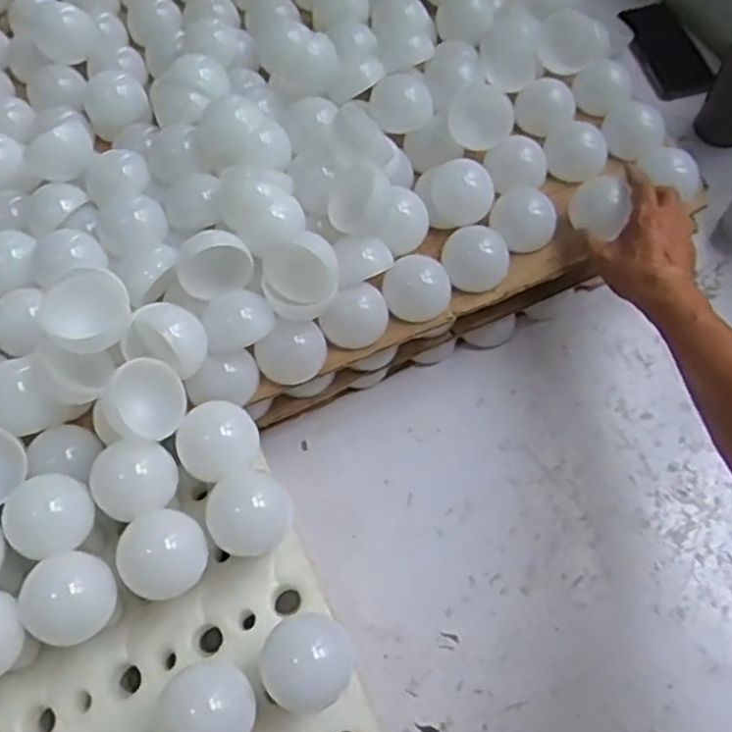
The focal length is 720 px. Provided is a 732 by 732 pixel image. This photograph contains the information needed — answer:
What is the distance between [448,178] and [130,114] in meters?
0.356

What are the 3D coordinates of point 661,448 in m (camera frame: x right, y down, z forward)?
(0.300, 0.084, 0.730)

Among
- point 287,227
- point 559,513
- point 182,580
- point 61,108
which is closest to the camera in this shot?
point 182,580

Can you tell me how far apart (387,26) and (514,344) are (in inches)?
15.10

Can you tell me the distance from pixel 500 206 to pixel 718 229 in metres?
0.282

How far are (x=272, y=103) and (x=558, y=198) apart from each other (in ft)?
1.014

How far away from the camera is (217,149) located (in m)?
0.697

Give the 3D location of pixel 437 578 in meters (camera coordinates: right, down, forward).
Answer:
(0.067, 0.199, 0.684)

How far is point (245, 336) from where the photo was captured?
636 mm

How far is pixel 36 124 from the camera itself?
0.787 meters

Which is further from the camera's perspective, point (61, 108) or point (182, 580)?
point (61, 108)

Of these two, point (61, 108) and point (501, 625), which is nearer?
point (501, 625)

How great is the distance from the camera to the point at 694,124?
0.879m

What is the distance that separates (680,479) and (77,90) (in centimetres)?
76.3

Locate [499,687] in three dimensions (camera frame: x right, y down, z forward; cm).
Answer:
(11.9, 28.3, 64.4)

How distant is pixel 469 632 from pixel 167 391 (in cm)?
34.7

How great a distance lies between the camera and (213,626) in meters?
0.612

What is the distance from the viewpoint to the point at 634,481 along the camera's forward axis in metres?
0.719

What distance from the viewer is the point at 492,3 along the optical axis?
0.817 metres

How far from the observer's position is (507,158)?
734 mm

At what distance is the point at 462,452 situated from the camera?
734mm

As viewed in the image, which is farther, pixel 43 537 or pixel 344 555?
pixel 344 555

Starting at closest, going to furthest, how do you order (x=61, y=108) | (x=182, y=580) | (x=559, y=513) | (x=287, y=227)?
(x=182, y=580), (x=287, y=227), (x=559, y=513), (x=61, y=108)
